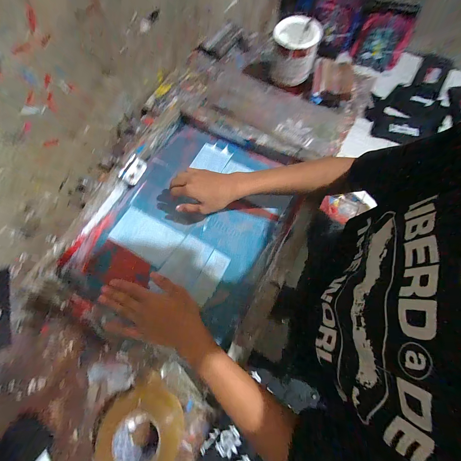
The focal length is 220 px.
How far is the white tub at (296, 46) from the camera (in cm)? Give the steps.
Opposite edges: (303, 15), (281, 86)
True size ~ 19.7 cm
Apparent size = sqrt((303 - 281)**2 + (86 - 15)**2) = 74 px
Distance = focal length * true size / apparent size = 220 * 19.7 / 74 = 58.6 cm
